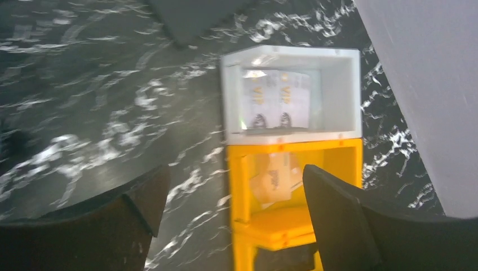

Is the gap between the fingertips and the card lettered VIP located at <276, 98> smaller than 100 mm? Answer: no
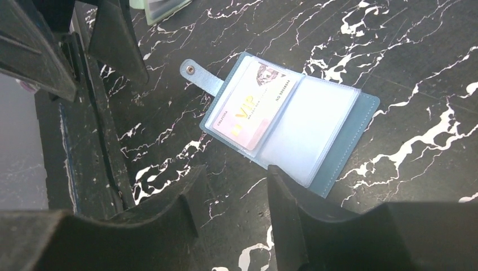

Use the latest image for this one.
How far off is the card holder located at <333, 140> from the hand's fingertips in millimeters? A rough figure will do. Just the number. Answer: 101
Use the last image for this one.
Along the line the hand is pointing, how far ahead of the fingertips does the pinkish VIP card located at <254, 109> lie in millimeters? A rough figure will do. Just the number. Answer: 106
